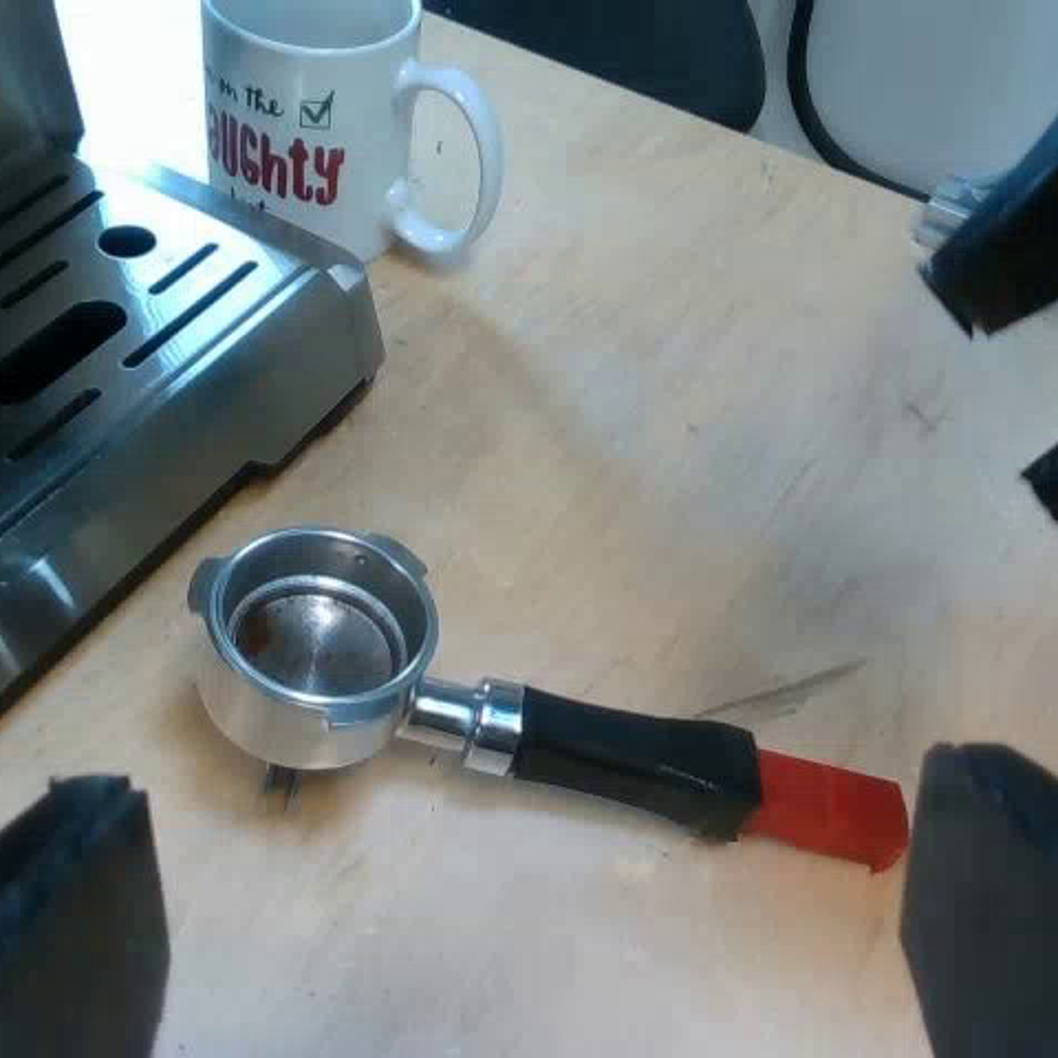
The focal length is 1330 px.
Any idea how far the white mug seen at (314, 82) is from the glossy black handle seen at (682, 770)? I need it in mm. Around 277 mm.
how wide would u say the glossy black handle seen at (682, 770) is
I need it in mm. The glossy black handle seen at (682, 770): about 24 mm.
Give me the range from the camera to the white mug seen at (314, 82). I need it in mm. The camera is 476 mm from the white mug seen at (314, 82).
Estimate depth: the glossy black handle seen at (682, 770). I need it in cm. Maybe 36.5 cm.
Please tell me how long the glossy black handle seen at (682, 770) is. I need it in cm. Estimated 6.8 cm.
